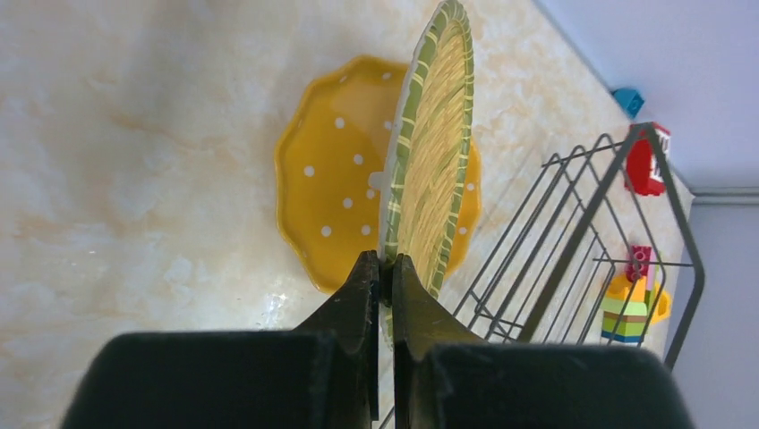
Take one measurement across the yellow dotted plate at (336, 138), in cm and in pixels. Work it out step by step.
True size ≈ 15.7 cm
Edge pixels: (313, 279), (349, 62)
Size in pixels = √((349 - 313)² + (279 - 62)²) = 220 px
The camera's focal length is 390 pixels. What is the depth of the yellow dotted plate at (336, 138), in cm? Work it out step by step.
Distance = focal length · true size / size in pixels = 390 · 15.7 / 220 = 27.8 cm
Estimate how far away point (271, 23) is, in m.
0.27
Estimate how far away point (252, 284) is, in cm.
26.7
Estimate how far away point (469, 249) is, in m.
0.39
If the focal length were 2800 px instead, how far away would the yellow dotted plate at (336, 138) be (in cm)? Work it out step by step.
Distance = focal length · true size / size in pixels = 2800 · 15.7 / 220 = 199.8 cm
